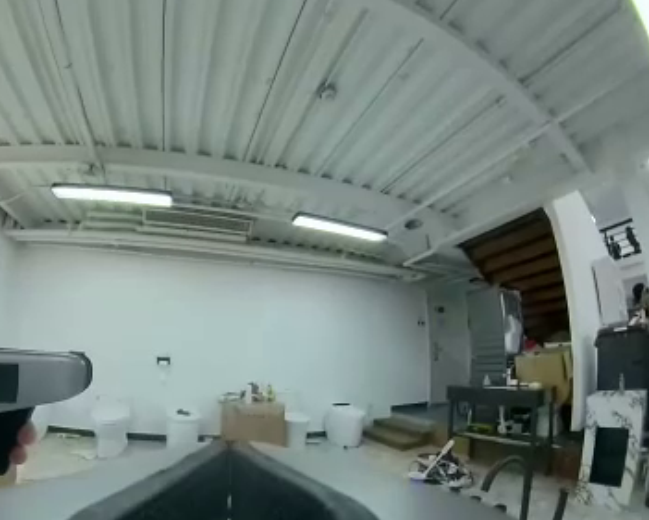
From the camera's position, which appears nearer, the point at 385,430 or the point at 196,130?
the point at 196,130

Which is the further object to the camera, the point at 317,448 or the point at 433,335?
the point at 433,335

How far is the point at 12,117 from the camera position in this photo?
119.9 cm

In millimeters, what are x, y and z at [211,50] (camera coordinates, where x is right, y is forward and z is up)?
(-577, 1427, 1290)

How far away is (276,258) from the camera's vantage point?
11.694ft

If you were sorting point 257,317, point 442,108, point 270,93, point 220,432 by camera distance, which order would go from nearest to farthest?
point 270,93 → point 442,108 → point 220,432 → point 257,317

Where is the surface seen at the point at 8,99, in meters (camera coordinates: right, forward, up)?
(-2.090, 1.069, 1.335)

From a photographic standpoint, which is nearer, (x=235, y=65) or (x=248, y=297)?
(x=235, y=65)

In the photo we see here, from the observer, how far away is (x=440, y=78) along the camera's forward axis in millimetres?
1805

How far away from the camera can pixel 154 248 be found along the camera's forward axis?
3130 millimetres

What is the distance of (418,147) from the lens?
246.4cm

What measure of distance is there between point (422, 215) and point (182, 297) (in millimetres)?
3086

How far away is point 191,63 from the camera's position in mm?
1466

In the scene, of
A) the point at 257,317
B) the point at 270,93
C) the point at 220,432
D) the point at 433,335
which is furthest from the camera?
the point at 433,335

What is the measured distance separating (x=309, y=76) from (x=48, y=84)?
176.9 centimetres

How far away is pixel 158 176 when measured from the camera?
7.821 ft

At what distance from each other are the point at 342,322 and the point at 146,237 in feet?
9.824

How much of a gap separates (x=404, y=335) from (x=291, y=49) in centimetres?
439.1

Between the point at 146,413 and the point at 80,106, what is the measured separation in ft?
10.473

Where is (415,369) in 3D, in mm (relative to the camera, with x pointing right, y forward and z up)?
(1631, 4713, -1808)

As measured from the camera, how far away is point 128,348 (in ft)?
8.635

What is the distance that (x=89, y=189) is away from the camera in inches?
72.18

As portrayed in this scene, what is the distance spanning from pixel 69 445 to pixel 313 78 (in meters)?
3.959
